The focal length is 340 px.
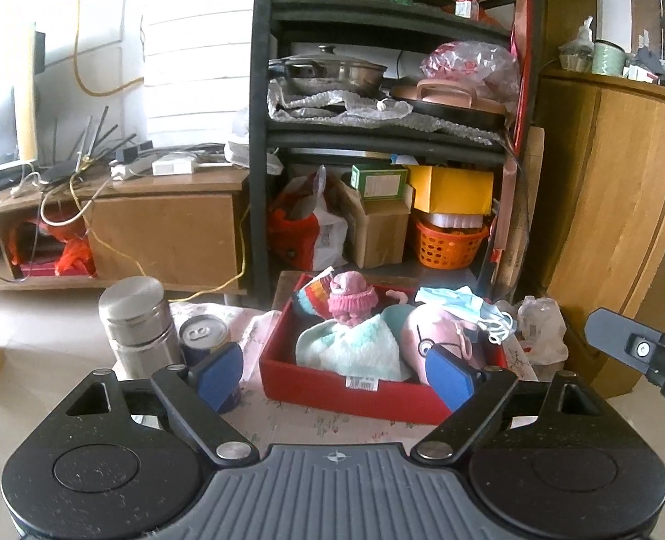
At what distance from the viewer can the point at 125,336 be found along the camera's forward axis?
227 millimetres

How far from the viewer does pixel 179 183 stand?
26.53 inches

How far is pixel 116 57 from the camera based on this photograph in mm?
788

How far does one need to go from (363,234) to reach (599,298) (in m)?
0.61

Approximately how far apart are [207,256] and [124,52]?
788 millimetres

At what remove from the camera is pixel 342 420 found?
36.3cm

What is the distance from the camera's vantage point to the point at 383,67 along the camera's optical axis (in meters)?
0.61

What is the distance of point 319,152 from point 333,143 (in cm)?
38.3

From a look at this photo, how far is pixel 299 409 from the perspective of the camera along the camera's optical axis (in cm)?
37.4

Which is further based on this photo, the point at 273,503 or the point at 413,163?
the point at 413,163

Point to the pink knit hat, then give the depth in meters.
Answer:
(352,300), 0.364 meters

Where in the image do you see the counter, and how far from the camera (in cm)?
(301, 424), 35.5 cm

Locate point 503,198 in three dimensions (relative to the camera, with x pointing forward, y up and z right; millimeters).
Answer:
(657, 155, 366)

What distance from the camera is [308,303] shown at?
1.363 feet

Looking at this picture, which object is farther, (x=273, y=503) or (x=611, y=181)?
(x=611, y=181)

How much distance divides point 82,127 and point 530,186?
1321 mm

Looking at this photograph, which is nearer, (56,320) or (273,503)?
(273,503)

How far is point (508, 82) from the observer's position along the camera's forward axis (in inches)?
22.16

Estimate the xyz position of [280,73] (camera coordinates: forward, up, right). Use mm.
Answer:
(593, 391, -104)
